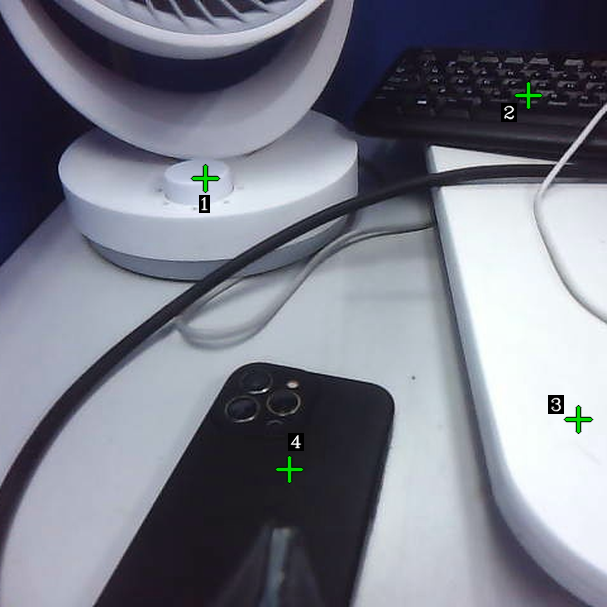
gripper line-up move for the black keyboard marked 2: 138mm right; 13mm up
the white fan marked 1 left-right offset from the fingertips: 70mm left
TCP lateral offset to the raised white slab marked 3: 92mm right
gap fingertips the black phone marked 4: 135mm
